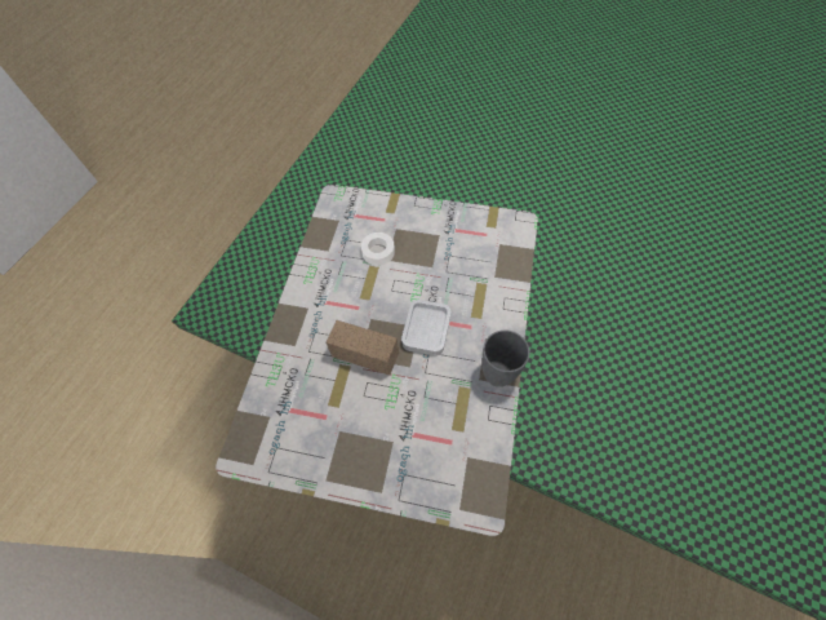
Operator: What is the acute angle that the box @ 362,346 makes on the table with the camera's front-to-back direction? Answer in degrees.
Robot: 67 degrees
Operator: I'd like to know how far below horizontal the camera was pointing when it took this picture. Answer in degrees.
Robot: 61 degrees
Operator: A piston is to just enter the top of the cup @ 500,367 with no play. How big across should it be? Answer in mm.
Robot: 57 millimeters
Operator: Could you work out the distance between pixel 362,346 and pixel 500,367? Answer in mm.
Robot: 207 millimeters
